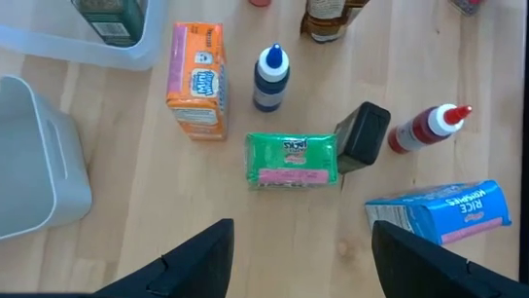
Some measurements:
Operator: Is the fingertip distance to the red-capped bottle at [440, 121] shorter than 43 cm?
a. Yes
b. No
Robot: a
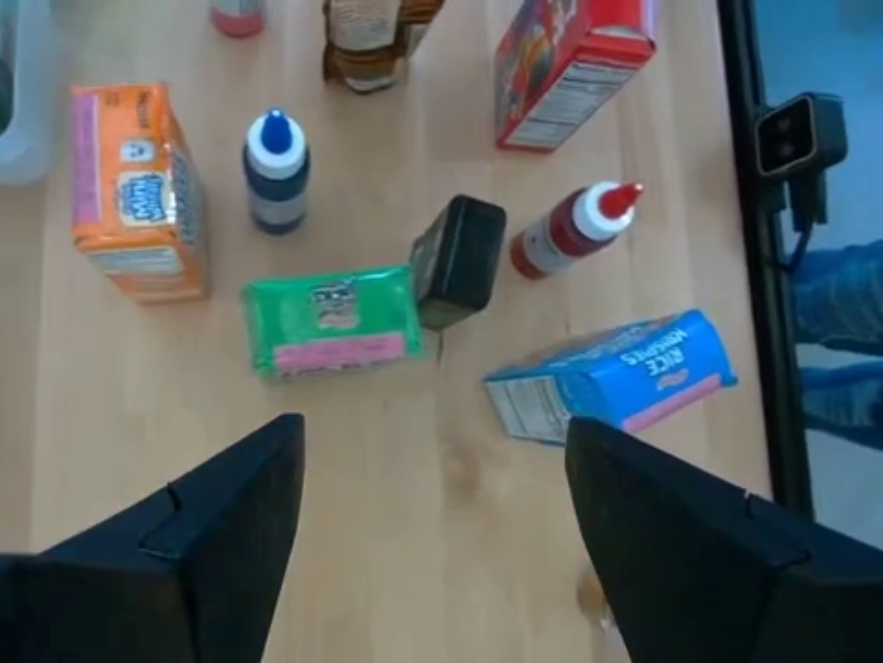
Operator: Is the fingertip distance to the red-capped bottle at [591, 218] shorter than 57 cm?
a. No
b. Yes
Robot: b
